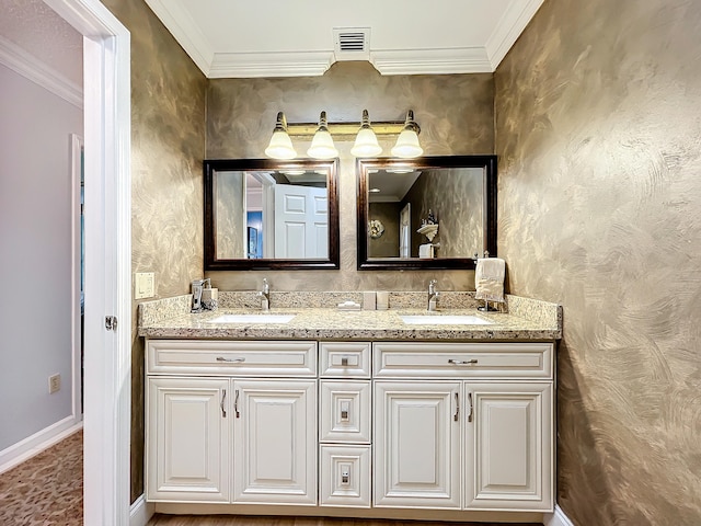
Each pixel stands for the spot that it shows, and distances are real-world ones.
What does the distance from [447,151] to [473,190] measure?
0.94 ft

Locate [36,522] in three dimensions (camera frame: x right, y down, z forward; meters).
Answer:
(-1.41, 1.16, 1.61)

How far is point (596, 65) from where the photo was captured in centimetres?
127

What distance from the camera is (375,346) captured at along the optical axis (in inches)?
61.6

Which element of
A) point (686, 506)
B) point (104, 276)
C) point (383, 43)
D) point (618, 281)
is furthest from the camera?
point (383, 43)

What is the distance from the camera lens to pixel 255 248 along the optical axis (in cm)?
226

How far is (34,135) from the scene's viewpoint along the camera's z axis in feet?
7.45

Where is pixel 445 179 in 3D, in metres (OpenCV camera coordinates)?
(0.59, -0.52, 2.21)

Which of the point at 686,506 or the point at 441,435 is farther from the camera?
the point at 441,435

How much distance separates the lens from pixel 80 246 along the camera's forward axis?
8.38 feet

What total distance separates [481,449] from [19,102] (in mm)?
3201

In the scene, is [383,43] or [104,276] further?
[383,43]

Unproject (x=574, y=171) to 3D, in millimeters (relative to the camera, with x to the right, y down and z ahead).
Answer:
(879, -359, 1405)

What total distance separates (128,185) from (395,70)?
1627 mm

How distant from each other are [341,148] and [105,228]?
53.4 inches

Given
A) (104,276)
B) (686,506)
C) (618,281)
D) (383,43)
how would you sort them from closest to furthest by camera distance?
(686,506) → (618,281) → (104,276) → (383,43)

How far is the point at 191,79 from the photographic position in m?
2.04

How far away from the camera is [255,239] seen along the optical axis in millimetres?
2258

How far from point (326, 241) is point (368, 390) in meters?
0.99

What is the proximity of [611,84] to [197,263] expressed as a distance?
212cm

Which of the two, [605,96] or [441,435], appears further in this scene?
[441,435]

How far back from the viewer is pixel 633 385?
3.66ft

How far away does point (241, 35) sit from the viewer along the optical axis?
199cm
